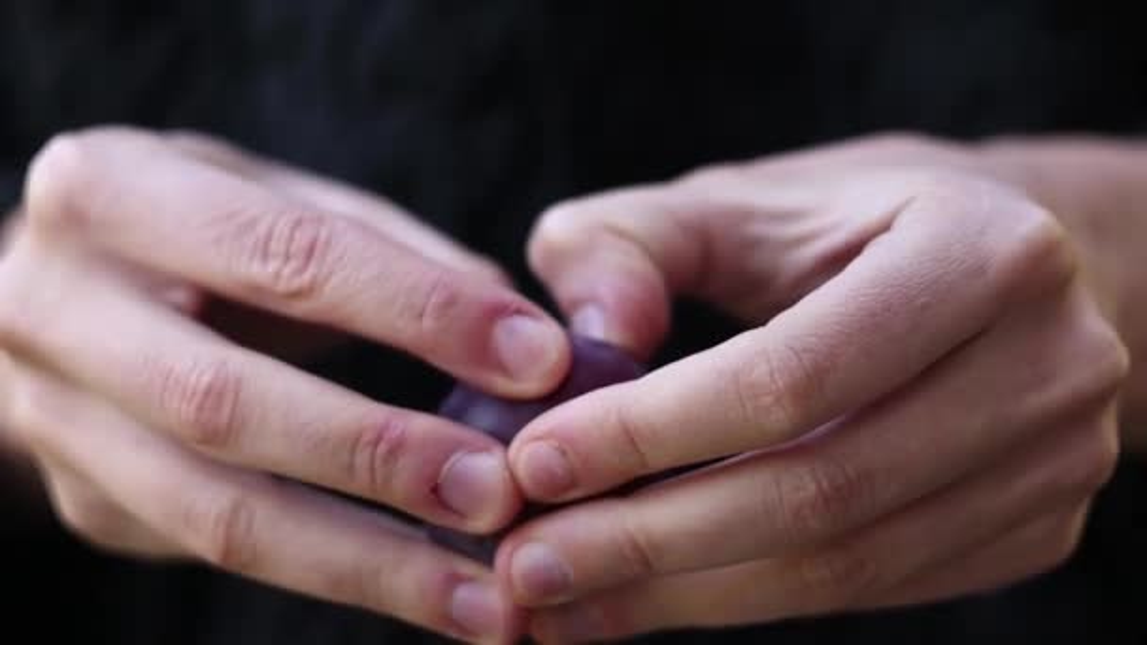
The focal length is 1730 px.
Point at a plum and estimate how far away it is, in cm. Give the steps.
Location: (521, 413)
Edges: (429, 536), (598, 342)
Size in pixels = √((598 − 429)² + (536 − 342)²) = 257 px
Actual size ≈ 3.9 cm
Depth = focal length × actual size ÷ size in pixels = 1730 × 3.9 ÷ 257 = 26.3 cm
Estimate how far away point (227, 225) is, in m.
0.260
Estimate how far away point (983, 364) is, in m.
0.247
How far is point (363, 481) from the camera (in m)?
0.251
